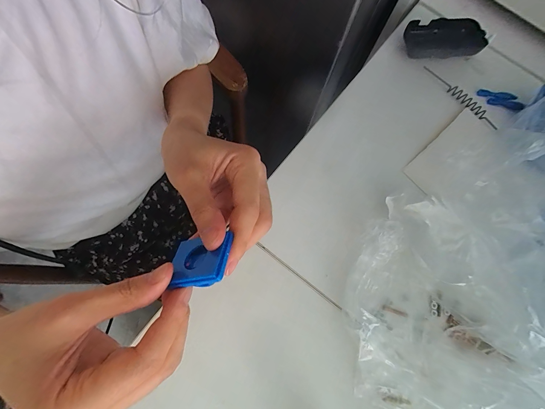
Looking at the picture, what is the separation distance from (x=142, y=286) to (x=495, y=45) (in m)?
0.530

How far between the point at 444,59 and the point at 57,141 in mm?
449

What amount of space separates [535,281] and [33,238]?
49.2 cm

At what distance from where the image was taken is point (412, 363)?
24.8 centimetres

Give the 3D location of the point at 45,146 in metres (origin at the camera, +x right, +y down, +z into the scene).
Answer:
(-0.179, -0.046, 0.209)

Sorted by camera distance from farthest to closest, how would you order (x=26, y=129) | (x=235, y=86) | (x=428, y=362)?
(x=235, y=86), (x=428, y=362), (x=26, y=129)

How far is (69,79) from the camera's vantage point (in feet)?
0.656

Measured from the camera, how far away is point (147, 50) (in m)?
0.250

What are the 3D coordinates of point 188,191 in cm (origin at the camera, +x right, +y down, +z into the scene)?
(-5.5, -0.8, 17.4)

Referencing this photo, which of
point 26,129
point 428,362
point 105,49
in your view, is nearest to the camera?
point 26,129

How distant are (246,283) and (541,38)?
0.518 m

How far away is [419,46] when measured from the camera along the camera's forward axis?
35.1 cm

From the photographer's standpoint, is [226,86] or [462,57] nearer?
[462,57]

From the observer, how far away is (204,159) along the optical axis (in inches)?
7.49

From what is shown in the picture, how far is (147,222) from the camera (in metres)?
0.409

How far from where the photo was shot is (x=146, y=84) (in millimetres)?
266

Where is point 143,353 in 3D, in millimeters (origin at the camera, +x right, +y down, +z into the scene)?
(-68, 78, 139)

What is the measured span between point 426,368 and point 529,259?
0.149 m

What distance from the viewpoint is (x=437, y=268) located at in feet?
0.875

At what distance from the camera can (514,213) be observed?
0.285 metres

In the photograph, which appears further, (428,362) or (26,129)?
(428,362)

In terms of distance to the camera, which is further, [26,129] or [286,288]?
[286,288]
